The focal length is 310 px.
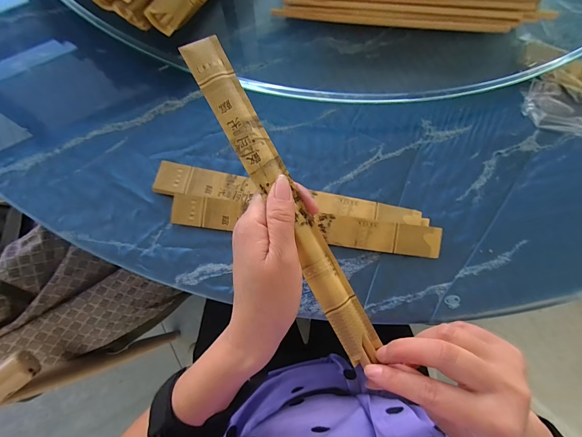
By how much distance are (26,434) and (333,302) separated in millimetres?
1150

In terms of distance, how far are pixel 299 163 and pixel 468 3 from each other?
0.826 ft

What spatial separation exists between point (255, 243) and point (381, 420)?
192 mm

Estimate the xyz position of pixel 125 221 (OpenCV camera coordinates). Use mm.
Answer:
(-165, 3, 310)

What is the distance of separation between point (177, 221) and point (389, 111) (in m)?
0.266

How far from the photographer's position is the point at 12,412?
90.0 centimetres

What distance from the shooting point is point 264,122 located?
1.130 ft

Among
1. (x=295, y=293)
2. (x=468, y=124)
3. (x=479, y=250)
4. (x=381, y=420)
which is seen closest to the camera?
(x=295, y=293)

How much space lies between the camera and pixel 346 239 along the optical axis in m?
0.307

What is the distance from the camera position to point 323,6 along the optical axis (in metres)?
0.340

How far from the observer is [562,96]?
0.349 m

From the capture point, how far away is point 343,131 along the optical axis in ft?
1.136

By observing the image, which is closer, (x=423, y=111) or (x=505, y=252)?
(x=505, y=252)

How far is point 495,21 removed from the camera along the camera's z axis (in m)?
0.337

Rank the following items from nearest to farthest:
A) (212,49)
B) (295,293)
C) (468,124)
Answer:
(295,293), (212,49), (468,124)

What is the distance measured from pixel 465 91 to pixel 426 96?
0.130 ft

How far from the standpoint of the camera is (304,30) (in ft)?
1.183

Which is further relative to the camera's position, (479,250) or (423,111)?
(423,111)

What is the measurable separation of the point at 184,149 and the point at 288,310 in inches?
8.53

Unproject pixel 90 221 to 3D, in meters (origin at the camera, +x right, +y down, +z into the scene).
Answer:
(-0.198, 0.003, 0.309)

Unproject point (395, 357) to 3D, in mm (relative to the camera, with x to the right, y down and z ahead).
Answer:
(71, 95, 214)

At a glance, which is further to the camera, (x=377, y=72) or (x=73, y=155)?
(x=377, y=72)

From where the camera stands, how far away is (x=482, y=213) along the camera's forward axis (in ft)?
1.072
